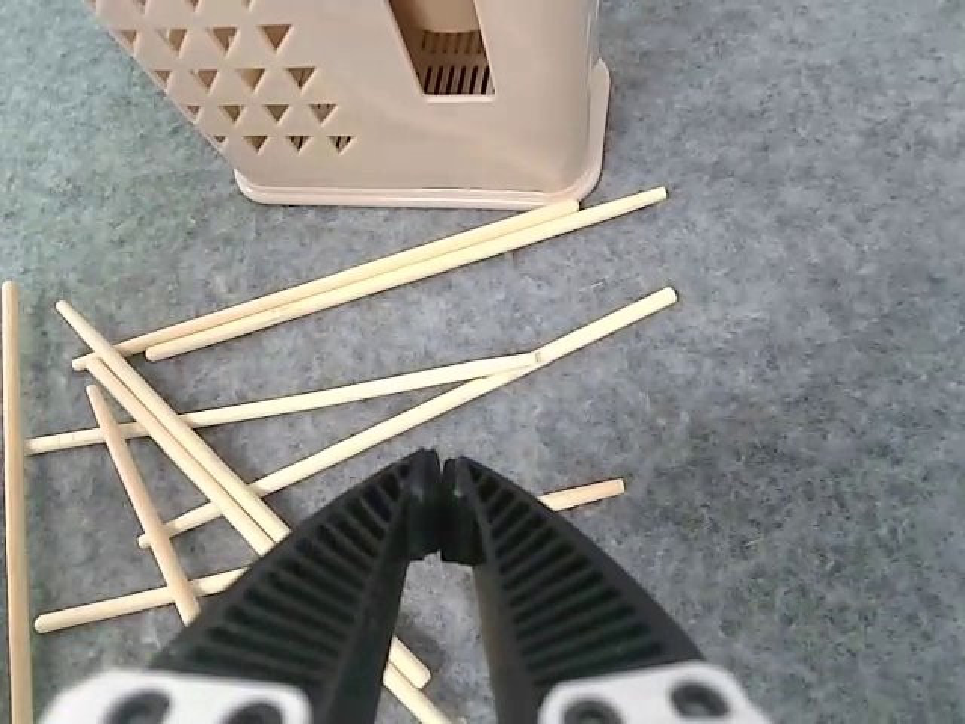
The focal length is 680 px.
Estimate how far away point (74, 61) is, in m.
0.32
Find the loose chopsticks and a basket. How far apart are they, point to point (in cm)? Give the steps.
Loose chopsticks: pixel (362, 392), depth ~ 23.0 cm
Basket: pixel (377, 121), depth ~ 21.2 cm
Offset in the image plane ~ 8.6 cm
Depth offset = 23.0 - 21.2 = 1.8 cm
Distance = sqrt(offset in the image plane**2 + depth offset**2) = sqrt(8.6**2 + 1.8**2) = 8.8 cm
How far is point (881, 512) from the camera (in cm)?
19.3
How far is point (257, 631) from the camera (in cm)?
8.5
